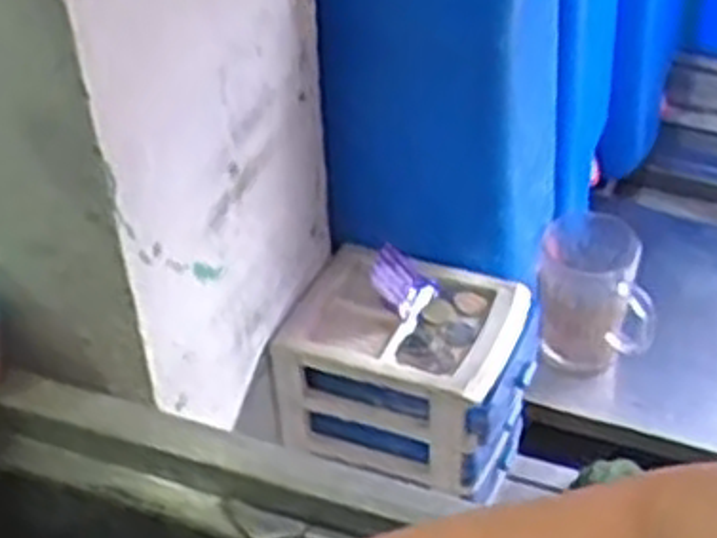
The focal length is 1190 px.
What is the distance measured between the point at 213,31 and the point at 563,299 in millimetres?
435

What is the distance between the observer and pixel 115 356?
2.418ft

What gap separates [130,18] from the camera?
0.640 m

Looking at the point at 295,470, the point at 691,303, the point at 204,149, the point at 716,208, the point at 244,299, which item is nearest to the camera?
the point at 295,470

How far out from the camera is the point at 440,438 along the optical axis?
875 mm

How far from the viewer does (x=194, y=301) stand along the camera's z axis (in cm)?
76.6

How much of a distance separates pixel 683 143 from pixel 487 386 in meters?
0.641

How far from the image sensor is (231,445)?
2.236 feet

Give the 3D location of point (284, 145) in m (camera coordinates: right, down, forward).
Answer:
(-0.050, -0.085, 0.846)

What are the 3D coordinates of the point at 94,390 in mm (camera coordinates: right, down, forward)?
(-155, 73, 734)

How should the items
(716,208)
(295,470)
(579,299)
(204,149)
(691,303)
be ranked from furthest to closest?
(716,208), (691,303), (579,299), (204,149), (295,470)

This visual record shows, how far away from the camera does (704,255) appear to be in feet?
3.942

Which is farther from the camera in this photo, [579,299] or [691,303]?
[691,303]

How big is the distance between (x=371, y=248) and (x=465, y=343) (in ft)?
0.366

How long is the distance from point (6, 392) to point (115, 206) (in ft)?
0.475

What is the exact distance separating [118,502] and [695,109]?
38.00 inches

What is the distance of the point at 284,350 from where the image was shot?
2.864 feet

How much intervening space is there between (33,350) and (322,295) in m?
0.239

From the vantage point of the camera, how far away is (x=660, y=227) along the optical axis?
1218mm

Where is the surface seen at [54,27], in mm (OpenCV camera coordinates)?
(-142, -114, 598)

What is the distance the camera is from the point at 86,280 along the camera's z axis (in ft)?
2.305

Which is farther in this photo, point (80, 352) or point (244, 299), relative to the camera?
point (244, 299)

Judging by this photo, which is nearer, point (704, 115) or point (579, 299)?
point (579, 299)
